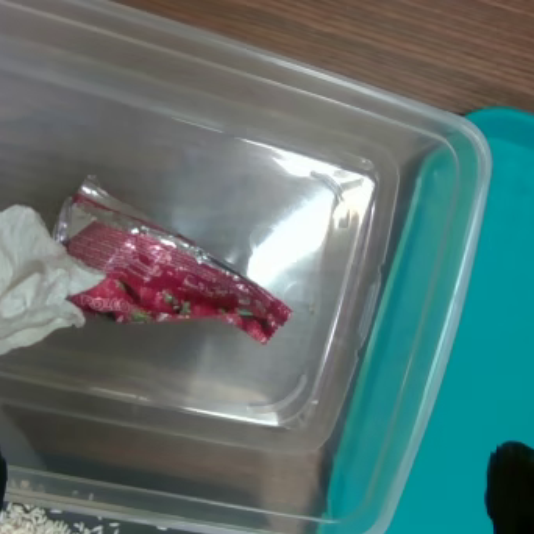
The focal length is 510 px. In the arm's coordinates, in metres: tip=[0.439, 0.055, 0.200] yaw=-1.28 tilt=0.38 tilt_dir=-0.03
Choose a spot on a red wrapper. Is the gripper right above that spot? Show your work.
Red wrapper: at (169, 283)
Where the gripper would land: (204, 316)
Error right in the picture: about -0.018 m
Error up in the picture: about 0.018 m
Picture right, in the arm's axes = (cos(yaw), sin(yaw)) = (cos(-1.28), sin(-1.28)) = (0.287, -0.958)
Picture up, in the arm's axes = (-sin(yaw), cos(yaw)) = (0.958, 0.287)
Move = error right * picture right + error up * picture up = -0.018 * (0.287, -0.958) + 0.018 * (0.958, 0.287) = (0.012, 0.022) m
Goal = tip + move = (0.439, 0.055) + (0.012, 0.022) = (0.451, 0.077) m
Distance to move = sqrt(0.012^2 + 0.022^2) = 0.025 m
Lined up (within 0.02 m)? 0.025 >= 0.02, so no
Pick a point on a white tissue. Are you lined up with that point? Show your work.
White tissue: at (2, 275)
Where the gripper would land: (204, 316)
Error right in the picture: about -0.096 m
Error up in the picture: about 0.022 m
Picture right, in the arm's axes = (cos(yaw), sin(yaw)) = (cos(-1.28), sin(-1.28)) = (0.287, -0.958)
Picture up, in the arm's axes = (-sin(yaw), cos(yaw)) = (0.958, 0.287)
Move = error right * picture right + error up * picture up = -0.096 * (0.287, -0.958) + 0.022 * (0.958, 0.287) = (-0.006, 0.098) m
Goal = tip + move = (0.439, 0.055) + (-0.006, 0.098) = (0.433, 0.153) m
Distance to move = sqrt((-0.006)^2 + 0.098^2) = 0.098 m
Lined up (within 0.02 m)? 0.098 >= 0.02, so no
